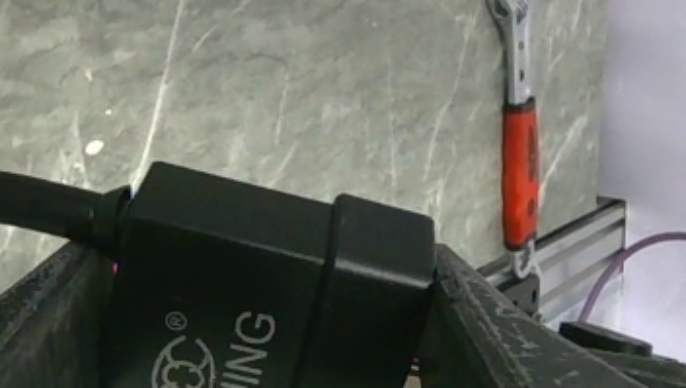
camera-to-point [460, 270] distance (metres): 0.128
which farther point [534, 383] or point [283, 229]: point [283, 229]
point [328, 176] depth (metres): 0.452
